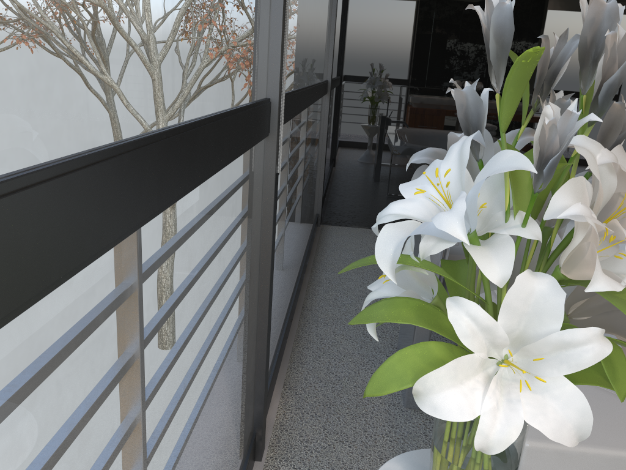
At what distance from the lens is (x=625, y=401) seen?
120cm

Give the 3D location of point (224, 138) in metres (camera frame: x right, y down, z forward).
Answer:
(-0.15, -0.15, 0.90)

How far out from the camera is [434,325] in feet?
2.38

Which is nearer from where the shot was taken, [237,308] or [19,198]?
[19,198]

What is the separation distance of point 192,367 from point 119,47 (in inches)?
56.3

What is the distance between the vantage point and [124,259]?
330 centimetres

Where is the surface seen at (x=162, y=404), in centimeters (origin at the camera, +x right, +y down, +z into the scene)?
(-40, 47, 145)

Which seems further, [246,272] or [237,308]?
[246,272]

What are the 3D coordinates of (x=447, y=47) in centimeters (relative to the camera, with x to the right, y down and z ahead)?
(93, -126, 377)

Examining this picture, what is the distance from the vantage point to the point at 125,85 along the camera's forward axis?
1.84 m

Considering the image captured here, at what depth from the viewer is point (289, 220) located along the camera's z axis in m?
2.98

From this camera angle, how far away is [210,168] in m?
0.82

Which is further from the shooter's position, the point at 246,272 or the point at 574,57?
the point at 574,57

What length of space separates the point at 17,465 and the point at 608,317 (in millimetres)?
1716

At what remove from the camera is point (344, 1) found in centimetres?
374

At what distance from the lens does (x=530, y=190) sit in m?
0.69

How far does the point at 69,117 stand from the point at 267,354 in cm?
108

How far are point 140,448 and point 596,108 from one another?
8.81 feet

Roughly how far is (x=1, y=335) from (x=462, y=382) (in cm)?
169

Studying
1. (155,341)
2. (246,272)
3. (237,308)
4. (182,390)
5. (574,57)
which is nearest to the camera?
(237,308)

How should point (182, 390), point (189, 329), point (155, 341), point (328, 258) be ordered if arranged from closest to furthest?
1. point (155, 341)
2. point (182, 390)
3. point (189, 329)
4. point (328, 258)

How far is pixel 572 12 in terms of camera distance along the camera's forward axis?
12.0 feet

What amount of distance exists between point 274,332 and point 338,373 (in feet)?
1.41
